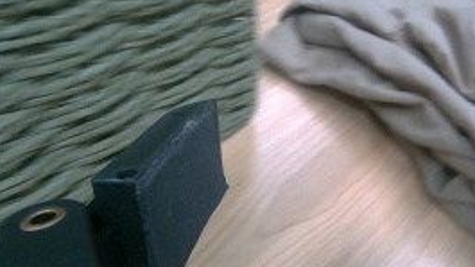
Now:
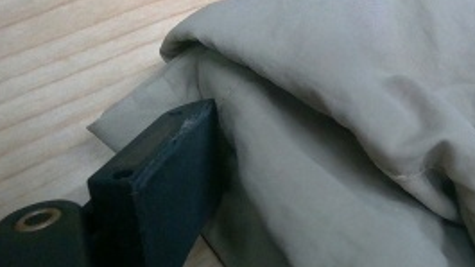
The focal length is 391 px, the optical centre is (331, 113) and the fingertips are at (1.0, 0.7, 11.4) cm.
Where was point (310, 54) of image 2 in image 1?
[351, 4]
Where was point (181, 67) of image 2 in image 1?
[289, 22]
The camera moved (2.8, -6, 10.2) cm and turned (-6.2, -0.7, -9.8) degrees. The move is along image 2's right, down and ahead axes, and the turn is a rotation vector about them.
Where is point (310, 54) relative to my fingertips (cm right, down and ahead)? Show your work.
Same point in image 1: (351, 4)
Lens distortion: small
With the camera's turn undone = (351, 4) rotated by (6.2, 0.7, 9.8) degrees = (379, -37)
Parallax in y = -37 − 54 = -91 px
Pixels from centre = -37 − 113 = -150 px
Depth = (focal length × move down − pixels from centre × move ahead) / parallax = (391 × (-6) − (-150) × 10.2) / (-91) = (-2346 − (-1530)) / (-91) = -816 / (-91) = 9.0 cm
Right of the camera = (x − centre x) × depth / focal length = (310 − 331) × 9.0 / 391 = -0.5 cm
Down from the camera = (y − centre y) × depth / focal length = (54 − 113) × 9.0 / 391 = -1.4 cm
From the fingertips = (right, down, depth) − fingertips = (-0.5, -1.4, 9.0) − (1.0, 0.7, 11.4) = (-1.5, -2.1, -2.4) cm
Is that point where the fingertips would close? no
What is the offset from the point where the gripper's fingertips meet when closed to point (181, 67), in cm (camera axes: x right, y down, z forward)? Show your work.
Same point in image 1: (289, 22)
Lens distortion: small
With the camera's turn undone = (289, 22) rotated by (6.2, 0.7, 9.8) degrees = (313, -29)
Parallax in x = 313 − 181 = 132 px
Pixels from centre = 313 − 331 = -18 px
Depth = (focal length × move right − pixels from centre × move ahead) / parallax = (391 × 2.8 − (-18) × 10.2) / 132 = (1094.8 − (-183.6)) / 132 = 1278.4 / 132 = 9.7 cm
Right of the camera = (x − centre x) × depth / focal length = (181 − 331) × 9.7 / 391 = -3.7 cm
Down from the camera = (y − centre y) × depth / focal length = (67 − 113) × 9.7 / 391 = -1.1 cm
From the fingertips = (right, down, depth) − fingertips = (-3.7, -1.1, 9.7) − (1.0, 0.7, 11.4) = (-4.7, -1.8, -1.7) cm
Is that point where the fingertips would close? no
